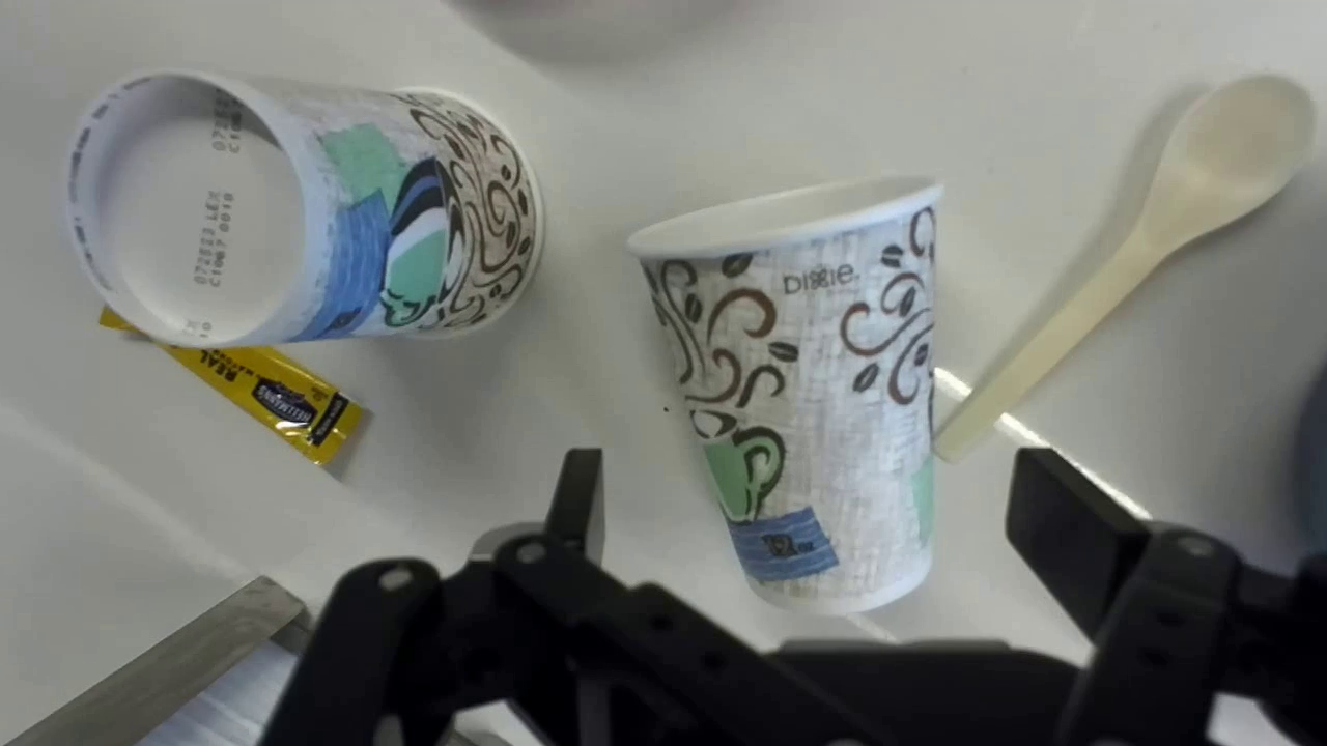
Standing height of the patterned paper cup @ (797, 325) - 3.2 inches
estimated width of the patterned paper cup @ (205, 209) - 2.4 inches
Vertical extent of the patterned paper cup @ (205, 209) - 4.4 inches
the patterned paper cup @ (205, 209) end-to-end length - 5.2 inches
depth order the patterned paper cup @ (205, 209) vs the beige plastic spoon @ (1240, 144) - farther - the beige plastic spoon
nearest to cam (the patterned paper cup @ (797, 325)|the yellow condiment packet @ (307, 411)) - the patterned paper cup
